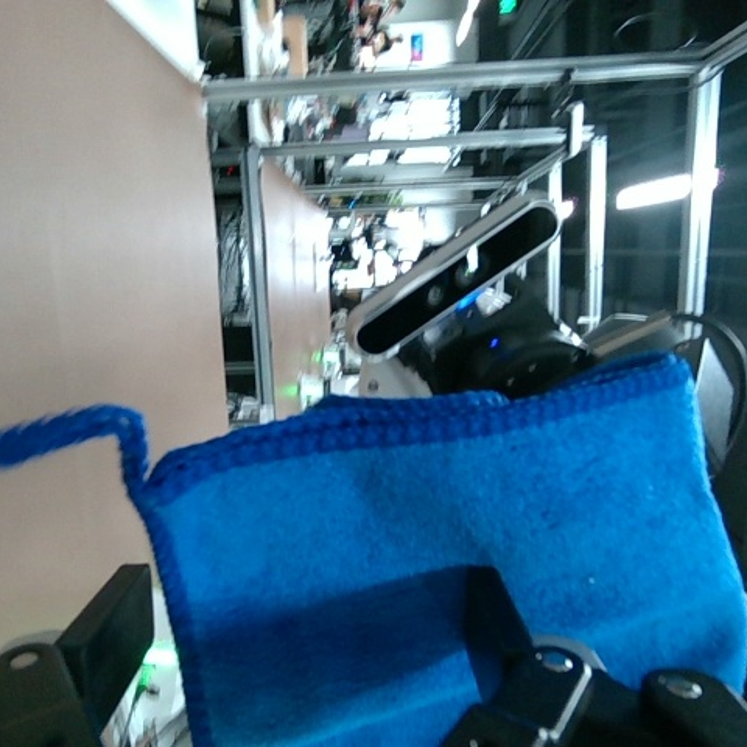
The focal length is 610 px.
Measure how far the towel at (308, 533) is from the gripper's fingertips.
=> Estimated at 3.6 centimeters.
